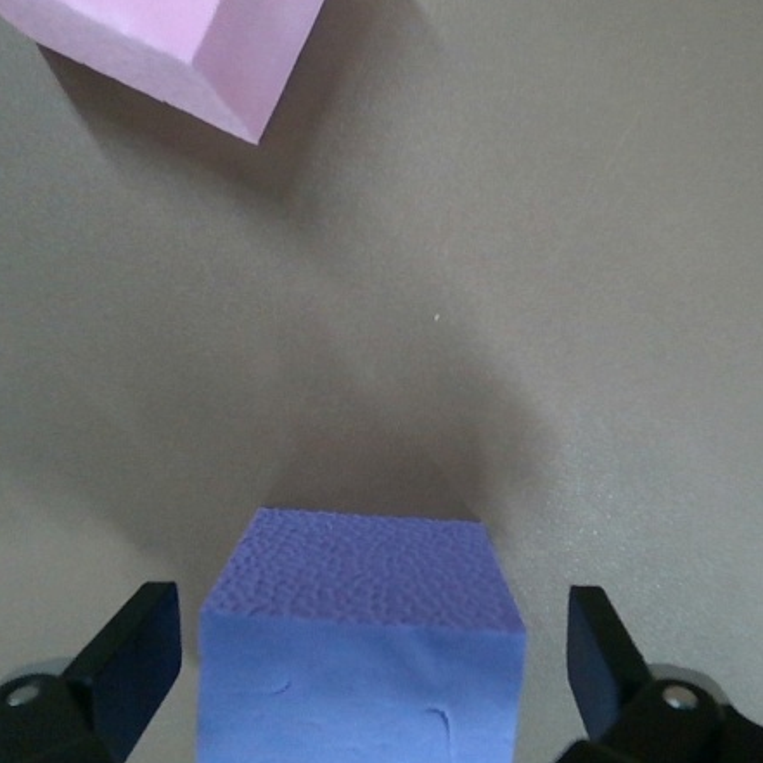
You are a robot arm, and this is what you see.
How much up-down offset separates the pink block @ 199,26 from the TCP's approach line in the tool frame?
up 12.2 centimetres
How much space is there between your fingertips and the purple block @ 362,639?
4.7 centimetres
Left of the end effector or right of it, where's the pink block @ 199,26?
left
